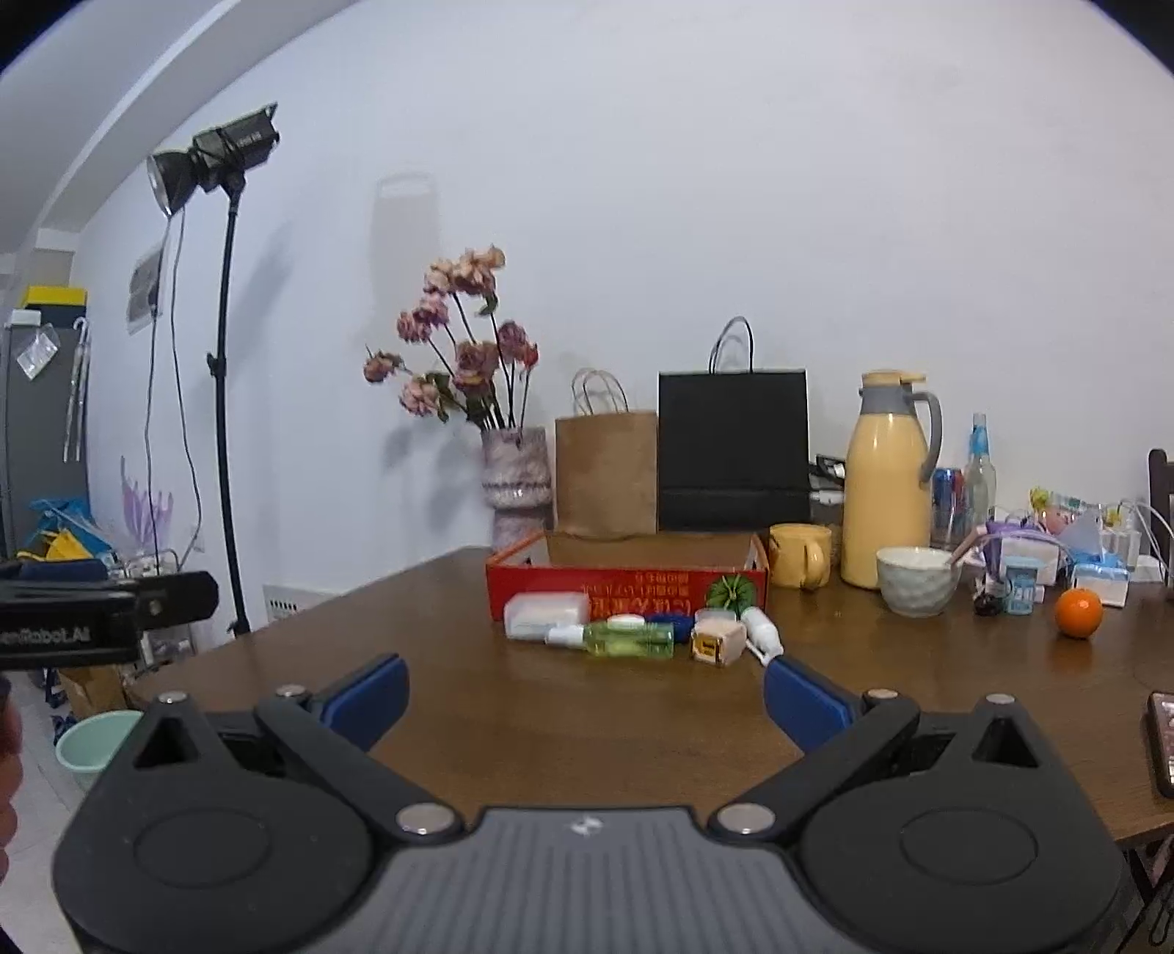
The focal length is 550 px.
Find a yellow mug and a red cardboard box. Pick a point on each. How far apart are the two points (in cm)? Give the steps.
Yellow mug: pixel (800, 548), depth ≈ 72.3 cm
Red cardboard box: pixel (658, 571), depth ≈ 59.6 cm
Difference across the image ≈ 21.9 cm
Depth difference = 72.3 − 59.6 = 12.7 cm
Distance = √(difference across the image² + depth difference²) = √(21.9² + 12.7²) = 25.3 cm
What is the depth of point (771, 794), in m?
0.061
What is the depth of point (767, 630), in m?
0.515
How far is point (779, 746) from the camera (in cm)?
34.9
